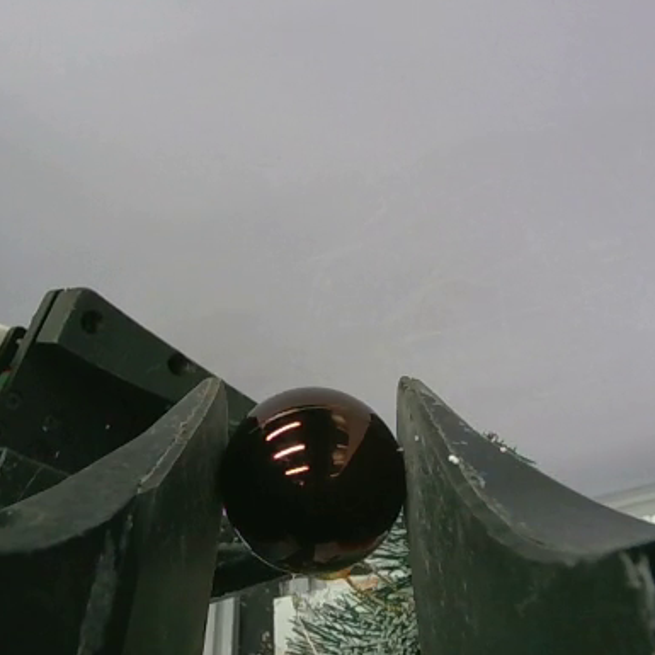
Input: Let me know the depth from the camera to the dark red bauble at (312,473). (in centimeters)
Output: roughly 12.0 cm
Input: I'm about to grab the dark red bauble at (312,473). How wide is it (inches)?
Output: roughly 1.4 in
